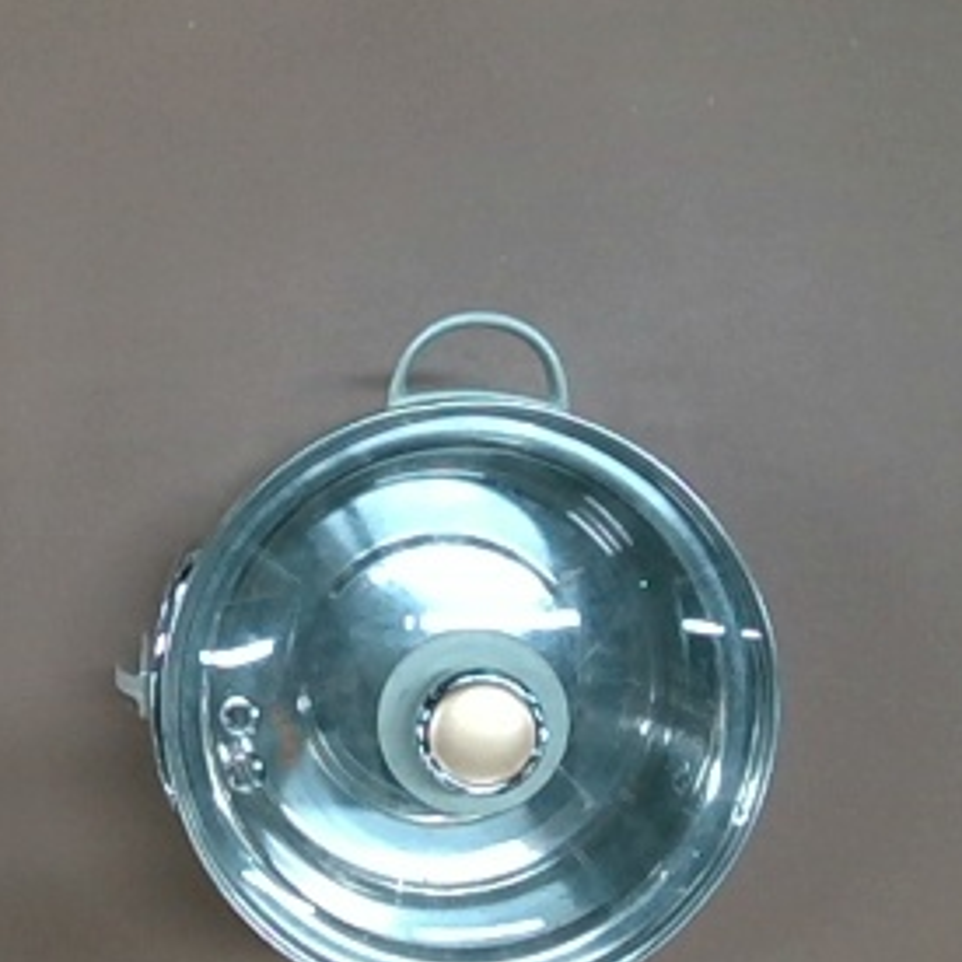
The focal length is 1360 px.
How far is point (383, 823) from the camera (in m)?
0.602
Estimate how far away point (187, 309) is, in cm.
65.6
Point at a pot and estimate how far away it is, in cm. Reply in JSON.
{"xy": [456, 680], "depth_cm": 48.5}
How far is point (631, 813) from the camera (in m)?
0.582
